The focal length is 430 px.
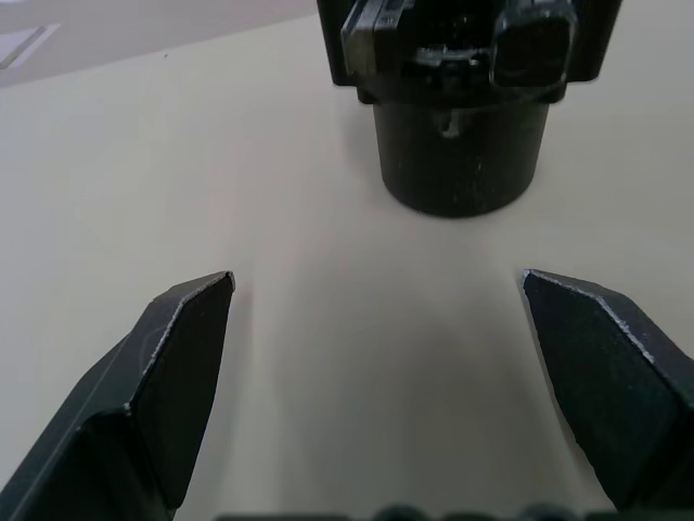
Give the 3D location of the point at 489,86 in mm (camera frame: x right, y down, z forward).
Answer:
(26, -31, 78)

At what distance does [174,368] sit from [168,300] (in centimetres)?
1.4

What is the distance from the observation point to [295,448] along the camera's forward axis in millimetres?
88

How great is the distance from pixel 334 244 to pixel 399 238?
0.061ft

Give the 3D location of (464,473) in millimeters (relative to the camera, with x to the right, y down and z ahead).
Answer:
(23, 42, 82)

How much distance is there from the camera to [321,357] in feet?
0.33

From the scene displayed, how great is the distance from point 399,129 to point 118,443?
8.7 cm

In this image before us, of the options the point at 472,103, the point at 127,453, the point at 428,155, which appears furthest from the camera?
the point at 428,155

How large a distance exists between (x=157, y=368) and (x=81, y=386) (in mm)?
11

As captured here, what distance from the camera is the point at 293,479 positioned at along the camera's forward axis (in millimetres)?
85

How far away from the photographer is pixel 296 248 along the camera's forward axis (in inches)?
4.89

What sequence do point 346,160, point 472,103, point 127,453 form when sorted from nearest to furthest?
point 127,453 < point 472,103 < point 346,160

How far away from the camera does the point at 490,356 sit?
94mm

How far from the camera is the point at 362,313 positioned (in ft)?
0.35

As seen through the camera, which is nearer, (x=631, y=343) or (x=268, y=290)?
(x=631, y=343)

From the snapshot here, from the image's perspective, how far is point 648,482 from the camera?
62 millimetres

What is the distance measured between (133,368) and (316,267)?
61 millimetres

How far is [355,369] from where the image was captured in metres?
0.10

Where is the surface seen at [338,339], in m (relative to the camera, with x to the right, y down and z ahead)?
(-0.002, 0.020, 0.103)

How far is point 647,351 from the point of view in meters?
0.06

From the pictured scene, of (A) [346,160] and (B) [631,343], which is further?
(A) [346,160]

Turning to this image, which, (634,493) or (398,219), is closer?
(634,493)

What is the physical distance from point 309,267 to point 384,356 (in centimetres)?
3.3
